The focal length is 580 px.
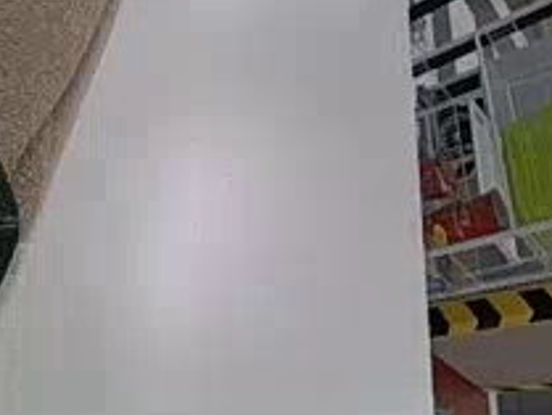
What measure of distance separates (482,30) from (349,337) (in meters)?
1.652

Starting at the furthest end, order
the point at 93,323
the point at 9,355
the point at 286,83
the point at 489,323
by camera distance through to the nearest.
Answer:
the point at 489,323 → the point at 286,83 → the point at 93,323 → the point at 9,355

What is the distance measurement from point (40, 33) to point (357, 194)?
11.19 inches

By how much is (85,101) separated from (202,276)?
10.4cm

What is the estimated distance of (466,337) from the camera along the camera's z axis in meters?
2.294

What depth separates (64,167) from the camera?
243 millimetres

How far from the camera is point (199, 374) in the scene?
27.3cm

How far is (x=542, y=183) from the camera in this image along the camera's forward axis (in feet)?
4.913

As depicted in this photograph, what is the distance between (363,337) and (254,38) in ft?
0.731

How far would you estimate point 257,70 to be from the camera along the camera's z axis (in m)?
0.399

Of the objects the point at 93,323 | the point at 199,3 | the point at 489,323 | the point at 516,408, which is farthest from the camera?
the point at 516,408

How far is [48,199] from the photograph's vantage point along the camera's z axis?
0.231 m

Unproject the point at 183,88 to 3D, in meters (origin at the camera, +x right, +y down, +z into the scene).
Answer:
(-0.054, -0.068, 0.327)

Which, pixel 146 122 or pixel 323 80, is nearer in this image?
pixel 146 122

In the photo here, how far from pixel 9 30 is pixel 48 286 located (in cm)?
11.0

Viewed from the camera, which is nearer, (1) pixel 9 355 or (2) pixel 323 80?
(1) pixel 9 355

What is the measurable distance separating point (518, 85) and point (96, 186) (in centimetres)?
196.2

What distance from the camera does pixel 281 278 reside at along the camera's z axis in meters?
0.349

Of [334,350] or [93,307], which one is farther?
[334,350]

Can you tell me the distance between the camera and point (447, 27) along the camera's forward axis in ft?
14.019

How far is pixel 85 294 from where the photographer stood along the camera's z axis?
0.763 feet

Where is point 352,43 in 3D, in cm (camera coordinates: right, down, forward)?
(7.0, -15.3, 55.2)

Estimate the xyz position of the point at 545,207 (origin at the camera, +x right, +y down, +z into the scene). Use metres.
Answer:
(0.647, 0.001, 1.472)
